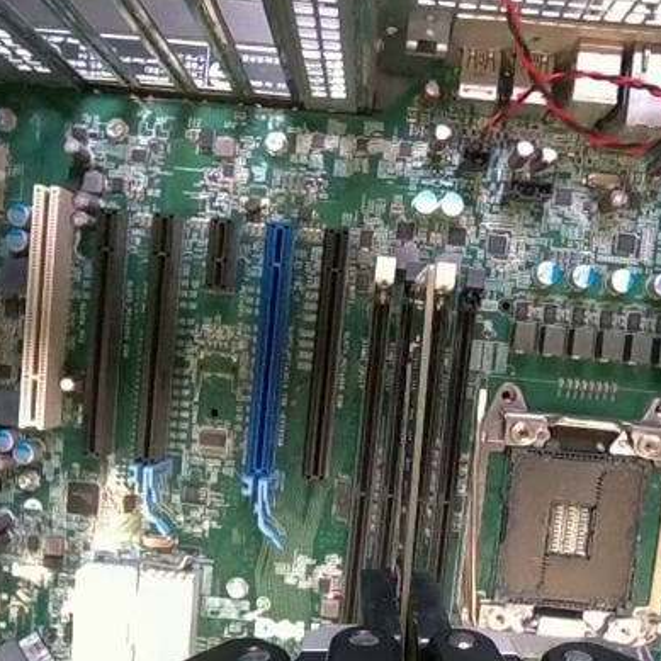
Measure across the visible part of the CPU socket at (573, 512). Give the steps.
True size ≈ 7.3 cm
Edges: (564, 613), (582, 417)
Apparent size = √((582 - 564)² + (613 - 417)²) = 197 px
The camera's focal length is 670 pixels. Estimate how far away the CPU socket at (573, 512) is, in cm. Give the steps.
Distance from the camera = focal length · true size / apparent size = 670 · 7.3 / 197 = 24.8 cm
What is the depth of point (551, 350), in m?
0.237
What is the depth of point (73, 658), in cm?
24.8
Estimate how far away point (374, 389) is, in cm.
24.2
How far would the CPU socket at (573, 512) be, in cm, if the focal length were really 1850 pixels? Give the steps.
Distance from the camera = focal length · true size / apparent size = 1850 · 7.3 / 197 = 68.6 cm
